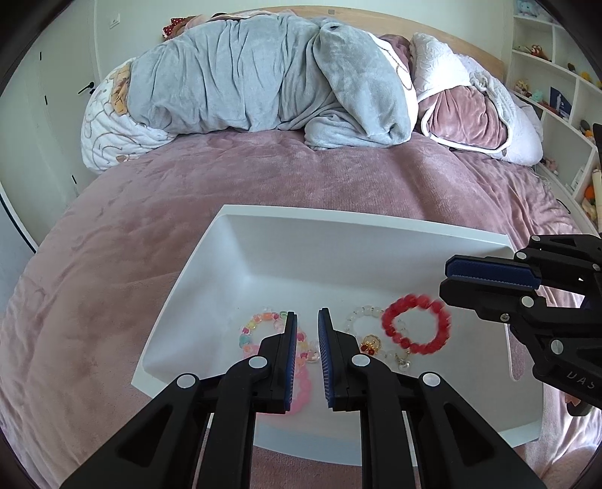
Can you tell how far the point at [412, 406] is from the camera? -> 62 millimetres
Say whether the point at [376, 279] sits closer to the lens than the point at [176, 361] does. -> nope
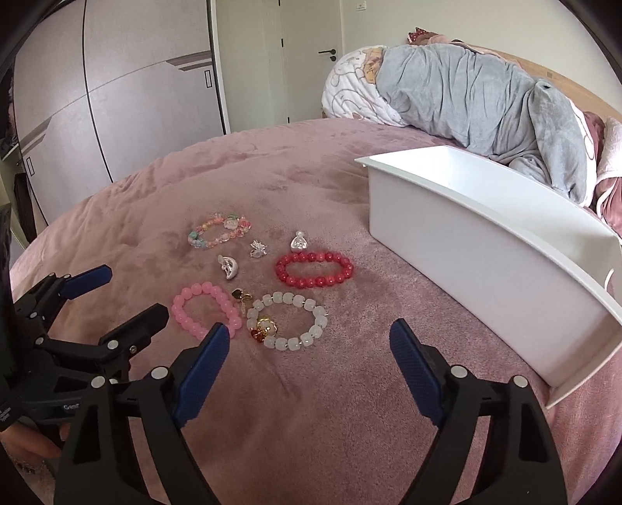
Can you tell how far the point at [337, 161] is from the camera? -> 479 millimetres
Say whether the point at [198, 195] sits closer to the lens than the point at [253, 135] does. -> yep
